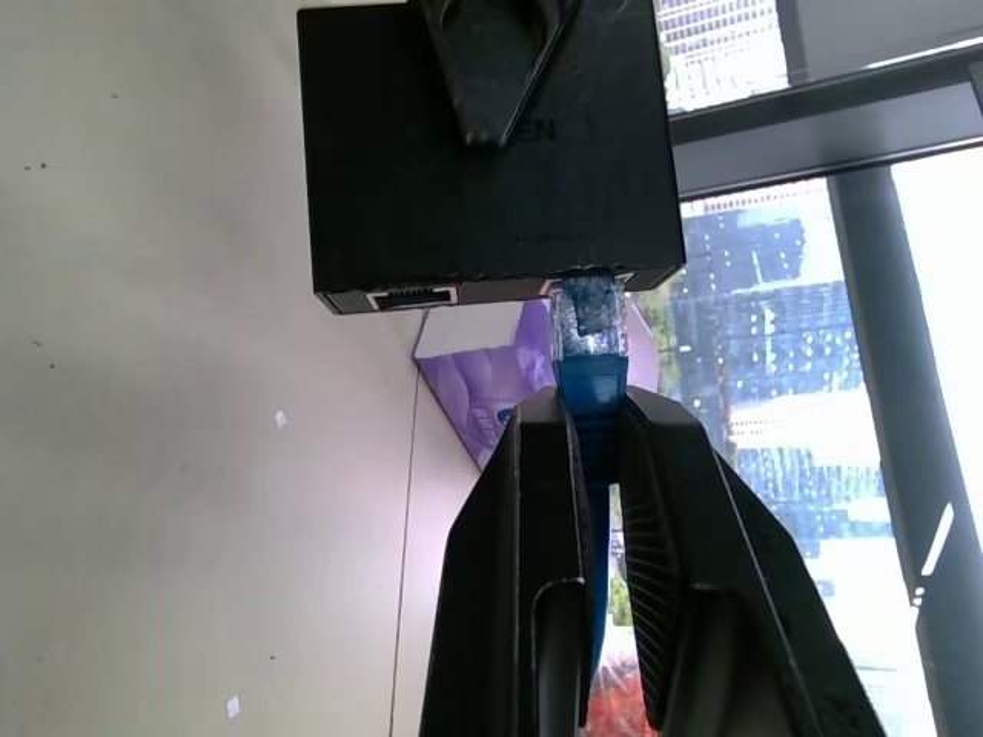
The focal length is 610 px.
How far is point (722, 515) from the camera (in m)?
0.065
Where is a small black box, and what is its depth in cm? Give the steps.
Position in the image: (424, 218)
Edge pixels: (306, 162), (668, 137)
Size in pixels = √((668 − 306)² + (162 − 137)²) = 363 px
Actual size ≈ 5.5 cm
Distance from the camera = focal length × actual size / size in pixels = 610 × 5.5 / 363 = 9.2 cm
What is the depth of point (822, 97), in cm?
90.7
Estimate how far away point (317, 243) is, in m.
0.091
